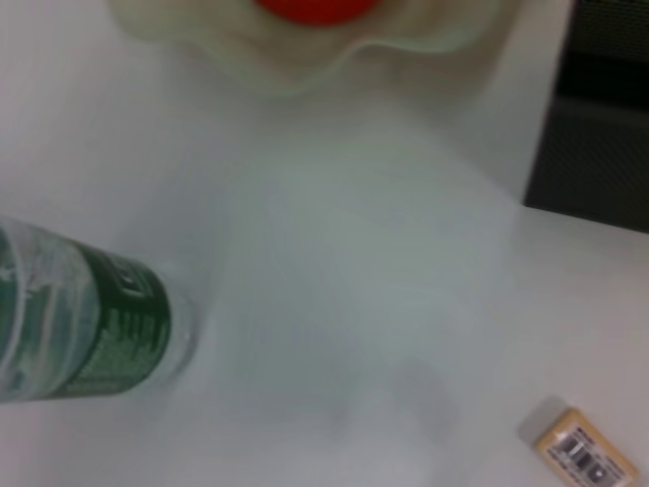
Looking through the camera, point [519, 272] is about 0.256m away.
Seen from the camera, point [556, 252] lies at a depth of 0.254m.
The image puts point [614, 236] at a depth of 0.251m.
